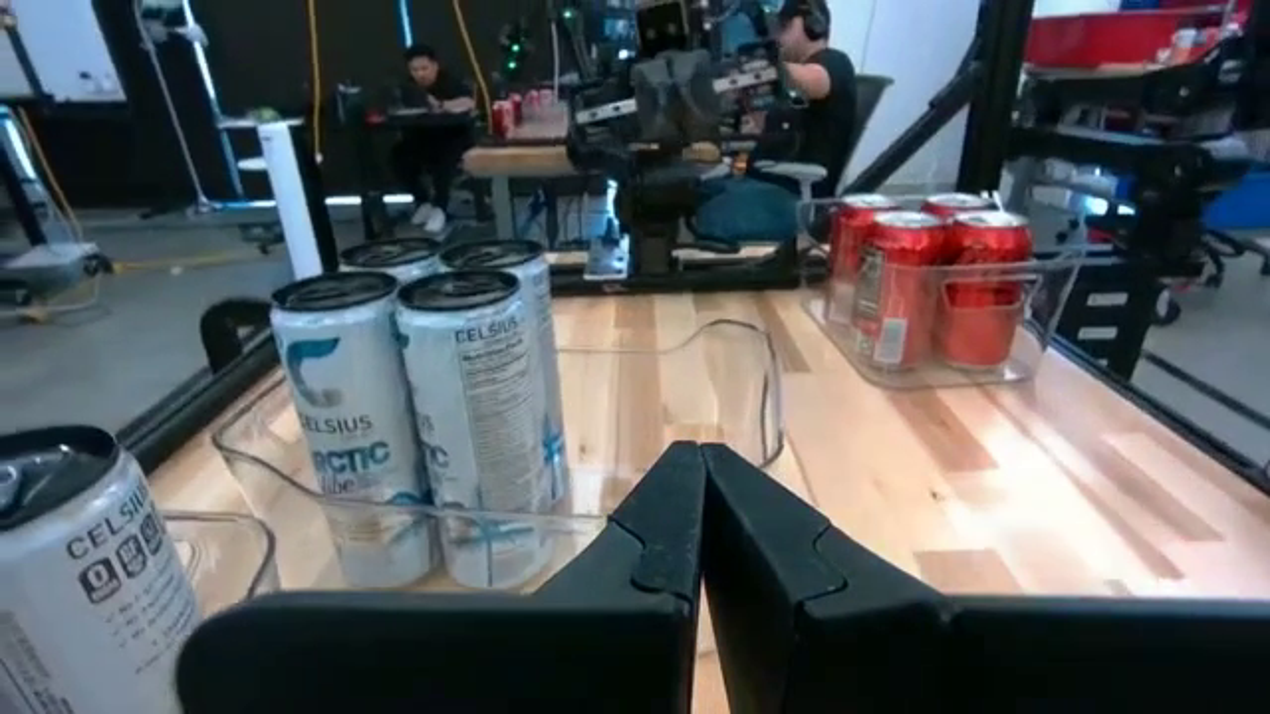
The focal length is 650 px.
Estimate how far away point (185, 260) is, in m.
3.51
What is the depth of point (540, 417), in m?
0.32
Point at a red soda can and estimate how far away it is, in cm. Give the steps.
Position in the image: (989, 235)
Opposite edges: (973, 367), (994, 210)
Size in pixels = √((994 − 973)² + (367 − 210)²) = 158 px
Real size ≈ 12.7 cm
Depth = focal length × real size ÷ size in pixels = 650 × 12.7 ÷ 158 = 52.2 cm
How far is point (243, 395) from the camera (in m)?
0.51
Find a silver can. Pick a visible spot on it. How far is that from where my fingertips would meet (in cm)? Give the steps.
Where the fingertips would meet: at (700, 475), depth ≈ 11.0 cm
Silver can: at (465, 328), depth ≈ 27.5 cm
Forward = object depth − fingertip depth = 27.5 − 11.0 = 16.5 cm
Right of the fingertips ≈ -8.5 cm
Down from the fingertips ≈ -3.4 cm
Distance = √(forward² + right² + down²) = √(16.5² + (-8.5)² + (-3.4)²) = 18.9 cm
